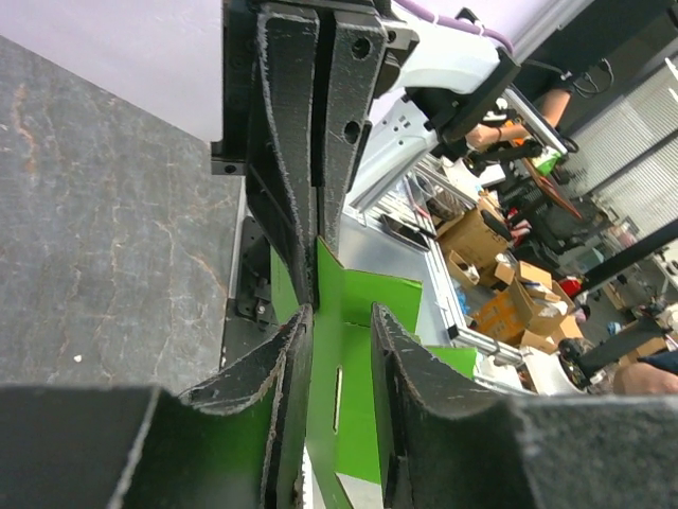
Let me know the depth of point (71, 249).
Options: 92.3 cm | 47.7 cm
47.7 cm
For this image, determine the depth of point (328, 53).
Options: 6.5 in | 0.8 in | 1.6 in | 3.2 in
6.5 in
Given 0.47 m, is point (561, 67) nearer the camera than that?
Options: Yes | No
No
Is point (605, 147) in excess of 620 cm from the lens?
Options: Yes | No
No
